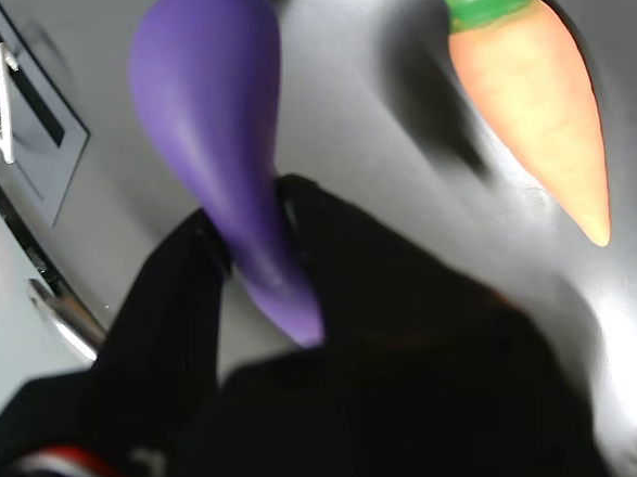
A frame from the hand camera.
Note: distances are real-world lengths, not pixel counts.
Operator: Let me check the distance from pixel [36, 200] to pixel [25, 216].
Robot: Around 0.061 m.
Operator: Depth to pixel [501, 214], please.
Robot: Around 0.216 m.
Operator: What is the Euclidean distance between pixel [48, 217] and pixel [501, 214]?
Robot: Around 0.445 m.
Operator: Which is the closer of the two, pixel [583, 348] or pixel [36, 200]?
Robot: Pixel [583, 348].
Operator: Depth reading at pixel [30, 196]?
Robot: Around 0.444 m.
